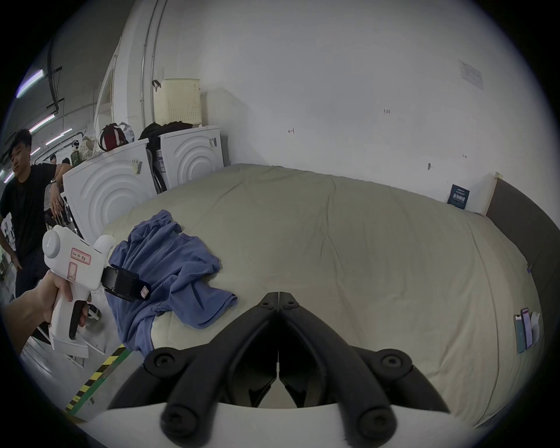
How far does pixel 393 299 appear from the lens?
25.3cm

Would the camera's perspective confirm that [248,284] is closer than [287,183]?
Yes

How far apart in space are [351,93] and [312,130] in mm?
379

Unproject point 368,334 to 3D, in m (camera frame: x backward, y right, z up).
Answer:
(-0.206, 0.145, -0.181)

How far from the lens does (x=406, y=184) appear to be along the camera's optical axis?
869 millimetres

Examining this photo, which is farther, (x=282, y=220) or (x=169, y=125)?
(x=169, y=125)

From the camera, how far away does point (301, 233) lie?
17.58 inches

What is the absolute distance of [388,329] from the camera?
0.21 metres

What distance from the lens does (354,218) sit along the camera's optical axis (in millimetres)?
509

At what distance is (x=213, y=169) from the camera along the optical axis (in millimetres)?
1251

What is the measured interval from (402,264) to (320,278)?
217mm

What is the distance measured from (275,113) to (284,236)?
3.466 feet

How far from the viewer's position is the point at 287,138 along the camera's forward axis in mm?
1117

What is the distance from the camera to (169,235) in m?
0.42

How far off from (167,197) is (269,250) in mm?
657

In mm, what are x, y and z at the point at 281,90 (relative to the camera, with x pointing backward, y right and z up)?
(-940, 10, 964)

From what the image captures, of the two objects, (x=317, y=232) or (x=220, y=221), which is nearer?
(x=317, y=232)

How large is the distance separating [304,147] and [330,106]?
34.5 centimetres

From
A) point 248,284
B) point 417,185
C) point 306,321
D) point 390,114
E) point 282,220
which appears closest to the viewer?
point 306,321

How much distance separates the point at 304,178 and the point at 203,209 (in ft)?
1.84

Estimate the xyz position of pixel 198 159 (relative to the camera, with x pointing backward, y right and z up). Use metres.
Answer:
(-1.086, -0.613, 0.488)

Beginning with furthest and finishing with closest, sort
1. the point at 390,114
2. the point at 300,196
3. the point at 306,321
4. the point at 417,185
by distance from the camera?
the point at 417,185
the point at 390,114
the point at 300,196
the point at 306,321

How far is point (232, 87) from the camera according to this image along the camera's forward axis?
1.07 metres
